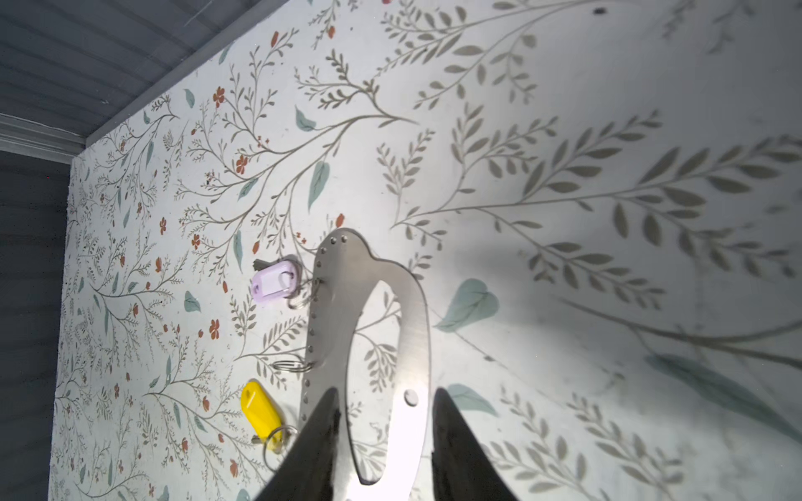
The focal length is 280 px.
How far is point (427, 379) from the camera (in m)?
0.139
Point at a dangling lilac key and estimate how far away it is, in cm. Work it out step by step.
Pixel: (274, 284)
Edge pixels: (270, 266), (279, 298)
Size in pixels = sqrt((279 - 270)**2 + (298 - 266)**2) = 33 px
True size ~ 2.3 cm
Depth = focal length * true size / size in pixels = 280 * 2.3 / 33 = 19.5 cm
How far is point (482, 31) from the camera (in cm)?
13.3
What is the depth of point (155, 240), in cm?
31.0
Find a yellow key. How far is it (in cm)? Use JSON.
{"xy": [260, 413], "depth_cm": 19.5}
